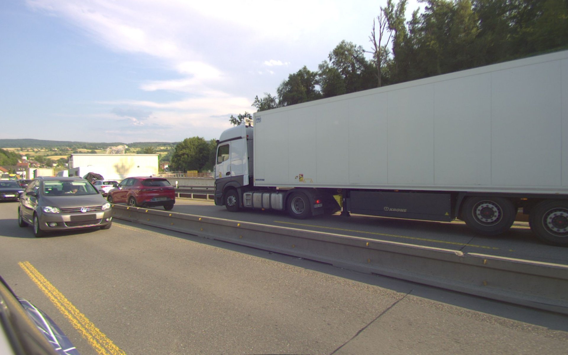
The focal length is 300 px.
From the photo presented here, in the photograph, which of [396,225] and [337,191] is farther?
[337,191]

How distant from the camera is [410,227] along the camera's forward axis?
8273 millimetres

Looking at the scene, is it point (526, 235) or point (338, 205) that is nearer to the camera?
point (526, 235)

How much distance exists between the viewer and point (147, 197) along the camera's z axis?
1224 cm

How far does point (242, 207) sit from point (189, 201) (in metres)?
8.79

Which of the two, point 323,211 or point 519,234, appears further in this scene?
point 323,211

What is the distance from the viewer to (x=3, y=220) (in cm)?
1112

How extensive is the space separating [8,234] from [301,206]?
8.50 m

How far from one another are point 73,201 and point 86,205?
0.37m

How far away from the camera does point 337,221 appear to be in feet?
31.5

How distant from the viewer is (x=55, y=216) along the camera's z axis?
8051mm

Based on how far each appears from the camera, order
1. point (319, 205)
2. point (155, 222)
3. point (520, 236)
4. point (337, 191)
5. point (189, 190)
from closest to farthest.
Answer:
point (520, 236), point (155, 222), point (319, 205), point (337, 191), point (189, 190)

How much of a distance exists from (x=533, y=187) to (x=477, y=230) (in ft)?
5.24

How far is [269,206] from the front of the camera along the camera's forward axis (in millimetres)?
11329

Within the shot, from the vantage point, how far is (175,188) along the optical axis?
13.1 metres

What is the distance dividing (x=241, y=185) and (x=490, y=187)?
28.0 feet

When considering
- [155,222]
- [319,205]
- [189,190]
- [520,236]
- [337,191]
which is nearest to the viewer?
[520,236]

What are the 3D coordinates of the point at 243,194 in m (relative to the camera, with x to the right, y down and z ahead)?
(-1.51, 0.72, 12.34)

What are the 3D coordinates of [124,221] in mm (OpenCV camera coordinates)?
(-5470, 1527, 10376)

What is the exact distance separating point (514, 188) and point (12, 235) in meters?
12.4

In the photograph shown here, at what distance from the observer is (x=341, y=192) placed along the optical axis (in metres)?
11.6

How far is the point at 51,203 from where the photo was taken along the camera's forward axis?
8110 mm

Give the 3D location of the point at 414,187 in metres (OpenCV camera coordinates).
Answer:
(3.59, 0.28, 7.88)
